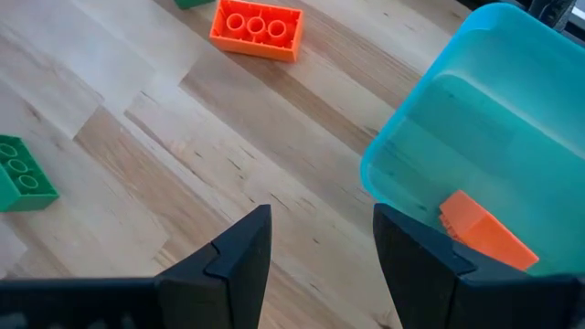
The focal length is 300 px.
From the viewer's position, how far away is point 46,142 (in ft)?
0.810

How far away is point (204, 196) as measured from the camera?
9.09 inches

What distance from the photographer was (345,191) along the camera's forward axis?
22.3cm

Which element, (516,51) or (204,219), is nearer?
(516,51)

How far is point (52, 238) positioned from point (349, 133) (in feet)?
0.826

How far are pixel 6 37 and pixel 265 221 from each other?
0.324 m

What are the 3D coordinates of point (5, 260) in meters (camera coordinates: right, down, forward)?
(-0.236, 0.076, 0.239)

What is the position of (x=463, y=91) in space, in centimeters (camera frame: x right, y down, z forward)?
(12.5, -5.5, 22.2)

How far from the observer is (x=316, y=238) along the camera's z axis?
22.1 cm

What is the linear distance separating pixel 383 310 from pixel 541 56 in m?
0.191

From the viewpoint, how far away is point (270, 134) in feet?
0.758

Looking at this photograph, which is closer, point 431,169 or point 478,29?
point 478,29

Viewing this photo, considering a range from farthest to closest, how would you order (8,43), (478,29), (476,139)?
(8,43)
(476,139)
(478,29)

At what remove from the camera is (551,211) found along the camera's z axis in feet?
0.690

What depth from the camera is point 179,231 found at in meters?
0.230

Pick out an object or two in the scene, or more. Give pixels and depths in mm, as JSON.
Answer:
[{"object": "teal bin", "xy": [483, 137], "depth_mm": 218}]

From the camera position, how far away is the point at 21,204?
0.221 metres

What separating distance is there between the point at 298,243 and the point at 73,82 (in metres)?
0.232
